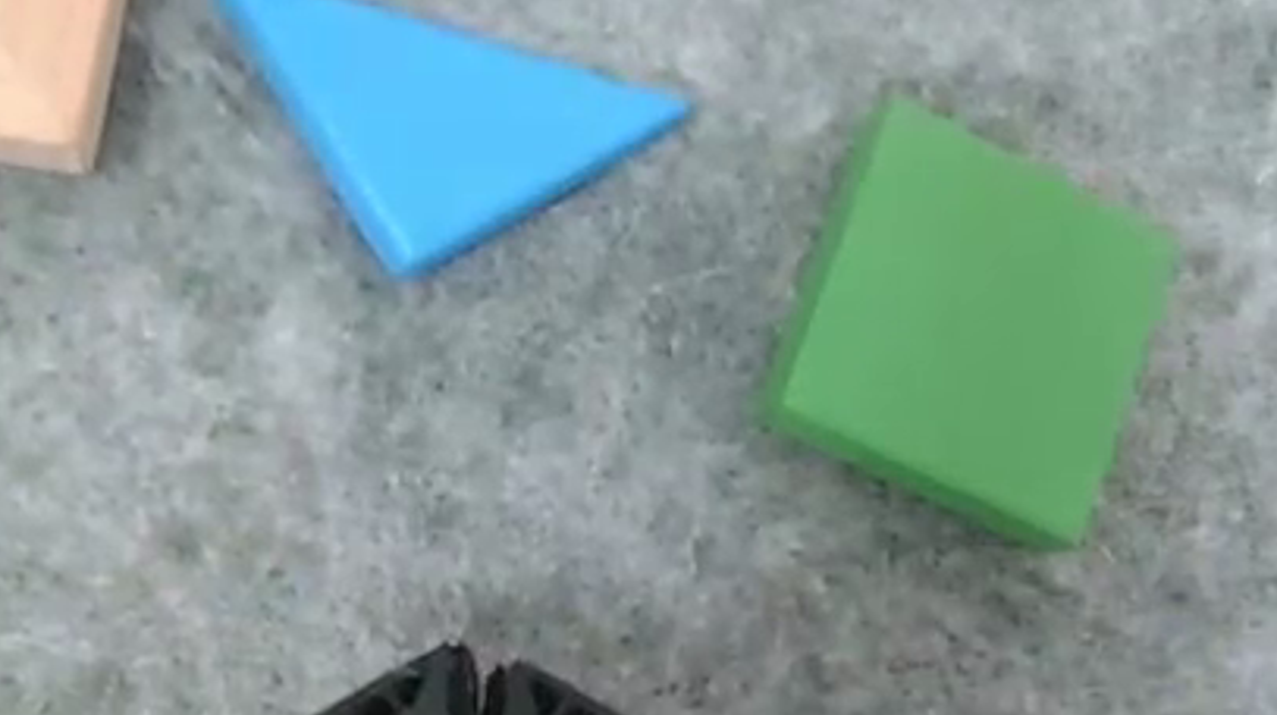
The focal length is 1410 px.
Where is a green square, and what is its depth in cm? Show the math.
Location: (974, 312)
Edges: (811, 260), (1134, 388)
Size in pixels = sqrt((1134 - 811)^2 + (388 - 260)^2) = 347 px
True size: about 3.6 cm
Depth = focal length * true size / size in pixels = 1410 * 3.6 / 347 = 14.6 cm
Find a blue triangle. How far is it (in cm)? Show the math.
Location: (431, 123)
Edges: (382, 261), (452, 30)
Size in pixels = sqrt((452 - 382)^2 + (261 - 30)^2) = 241 px
True size: about 2.4 cm
Depth = focal length * true size / size in pixels = 1410 * 2.4 / 241 = 14.0 cm
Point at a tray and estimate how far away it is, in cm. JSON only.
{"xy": [29, 36], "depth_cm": 12.9}
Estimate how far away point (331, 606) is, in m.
0.137
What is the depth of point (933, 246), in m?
0.143
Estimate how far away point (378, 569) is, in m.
0.138
